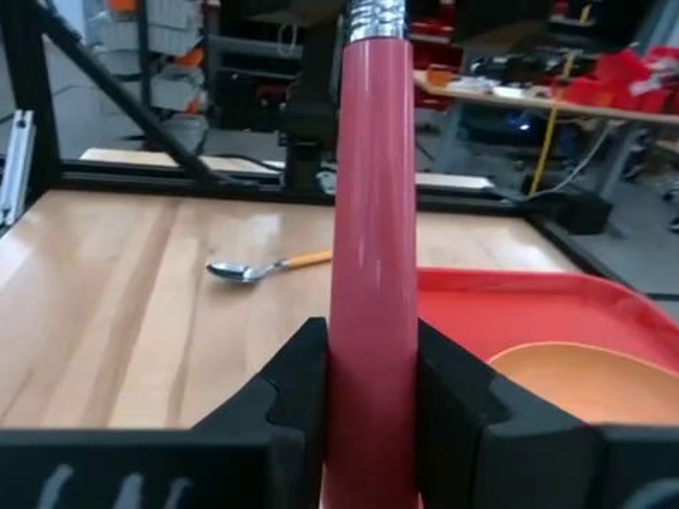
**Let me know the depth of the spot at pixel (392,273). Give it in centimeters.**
around 9 centimetres

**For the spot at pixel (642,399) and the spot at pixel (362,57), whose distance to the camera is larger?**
the spot at pixel (642,399)

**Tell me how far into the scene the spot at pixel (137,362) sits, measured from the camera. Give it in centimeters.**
around 36 centimetres

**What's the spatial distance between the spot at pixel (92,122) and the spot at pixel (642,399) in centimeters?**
around 323 centimetres

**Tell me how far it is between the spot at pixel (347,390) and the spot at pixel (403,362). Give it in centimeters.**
around 1 centimetre

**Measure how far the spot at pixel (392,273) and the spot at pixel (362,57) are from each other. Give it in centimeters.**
around 5 centimetres

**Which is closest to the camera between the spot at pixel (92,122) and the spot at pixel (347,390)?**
the spot at pixel (347,390)

